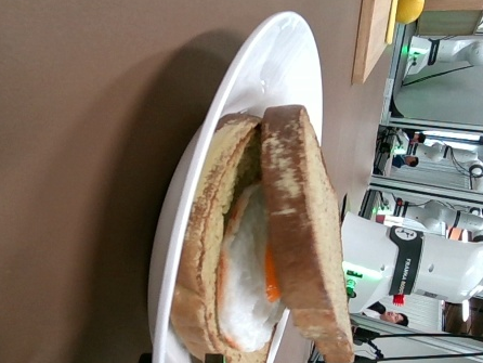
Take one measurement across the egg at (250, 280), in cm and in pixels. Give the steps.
Real size: about 8.3 cm
Endpoints: (250, 186), (250, 350)
Size in the image = 350 - 186 = 164 px
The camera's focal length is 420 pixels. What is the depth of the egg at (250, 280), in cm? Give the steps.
Depth = focal length * real size / size in the image = 420 * 8.3 / 164 = 21.3 cm
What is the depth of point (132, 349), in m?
0.179
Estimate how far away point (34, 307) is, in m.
0.121
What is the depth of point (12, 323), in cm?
11.4
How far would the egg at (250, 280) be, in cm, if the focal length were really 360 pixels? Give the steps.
Depth = focal length * real size / size in the image = 360 * 8.3 / 164 = 18.2 cm
